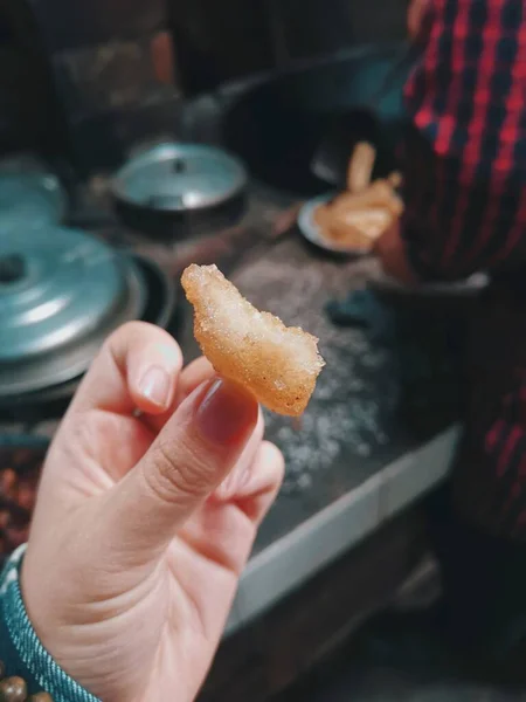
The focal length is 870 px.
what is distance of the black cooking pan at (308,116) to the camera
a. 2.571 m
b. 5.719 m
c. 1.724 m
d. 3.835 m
c. 1.724 m
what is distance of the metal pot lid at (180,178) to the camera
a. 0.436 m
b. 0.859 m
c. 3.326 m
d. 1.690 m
d. 1.690 m
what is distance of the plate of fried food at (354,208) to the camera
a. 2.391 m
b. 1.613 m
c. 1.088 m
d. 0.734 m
b. 1.613 m
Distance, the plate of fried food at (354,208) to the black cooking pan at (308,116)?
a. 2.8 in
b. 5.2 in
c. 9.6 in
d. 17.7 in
c. 9.6 in
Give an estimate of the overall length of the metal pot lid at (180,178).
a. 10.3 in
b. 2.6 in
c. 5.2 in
a. 10.3 in
